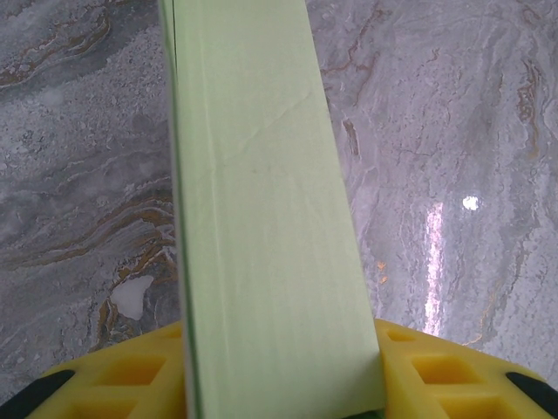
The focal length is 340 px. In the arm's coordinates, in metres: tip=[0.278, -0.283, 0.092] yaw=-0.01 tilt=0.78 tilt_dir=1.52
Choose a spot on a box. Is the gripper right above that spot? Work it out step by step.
Box: at (261, 218)
Where the gripper would land: (288, 338)
Offset right in the picture ~ -0.007 m
Offset up in the picture ~ 0.025 m
Picture right, in the arm's axes = (cos(yaw), sin(yaw)) = (cos(-0.01), sin(-0.01)) = (1.000, -0.010)
Picture up, in the arm's axes = (-sin(yaw), cos(yaw)) = (0.010, 1.000)
Move = offset right * picture right + offset up * picture up = -0.007 * (1.000, -0.010) + 0.025 * (0.010, 1.000) = (-0.007, 0.025) m
Target = tip + move = (0.278, -0.283) + (-0.007, 0.025) = (0.271, -0.258) m
Distance to move = sqrt((-0.007)**2 + 0.025**2) = 0.026 m
Lined up (within 0.02 m)? 0.026 >= 0.02, so no
